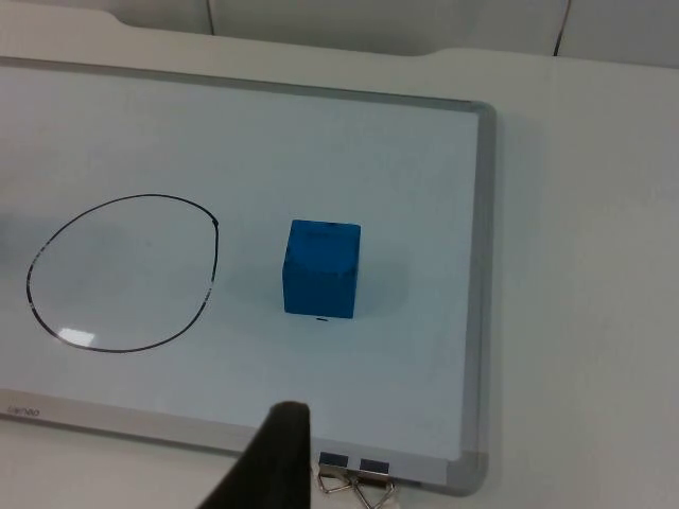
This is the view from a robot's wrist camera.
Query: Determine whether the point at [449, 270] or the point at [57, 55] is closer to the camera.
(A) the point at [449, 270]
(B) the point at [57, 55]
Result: A
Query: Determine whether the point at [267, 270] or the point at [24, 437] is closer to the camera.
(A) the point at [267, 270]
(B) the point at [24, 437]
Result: B
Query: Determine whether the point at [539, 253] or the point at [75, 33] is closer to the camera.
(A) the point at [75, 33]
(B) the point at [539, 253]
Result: B
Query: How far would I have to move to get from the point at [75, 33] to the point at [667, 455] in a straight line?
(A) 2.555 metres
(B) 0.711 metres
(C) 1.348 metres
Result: B
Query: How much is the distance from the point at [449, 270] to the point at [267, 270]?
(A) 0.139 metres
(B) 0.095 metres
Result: A
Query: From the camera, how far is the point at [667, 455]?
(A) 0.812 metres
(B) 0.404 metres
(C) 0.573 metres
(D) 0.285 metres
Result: B
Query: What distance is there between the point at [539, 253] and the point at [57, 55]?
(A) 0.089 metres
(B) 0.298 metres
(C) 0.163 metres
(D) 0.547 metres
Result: D
